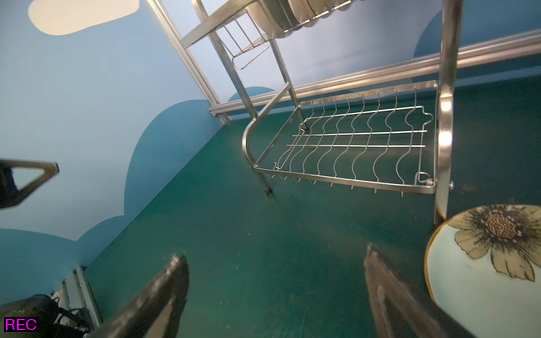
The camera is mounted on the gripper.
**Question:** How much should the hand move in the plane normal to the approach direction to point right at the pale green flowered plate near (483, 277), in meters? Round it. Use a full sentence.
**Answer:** In the wrist camera view, aligning the jaws with the pale green flowered plate near (483, 277) takes a move of 0.23 meters to the right and 0.12 meters down.

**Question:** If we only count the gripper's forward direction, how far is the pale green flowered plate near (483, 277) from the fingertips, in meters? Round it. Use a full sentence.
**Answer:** The forward offset of the pale green flowered plate near (483, 277) from the gripper's fingertips along the gripper's pointing direction is 0.07 meters.

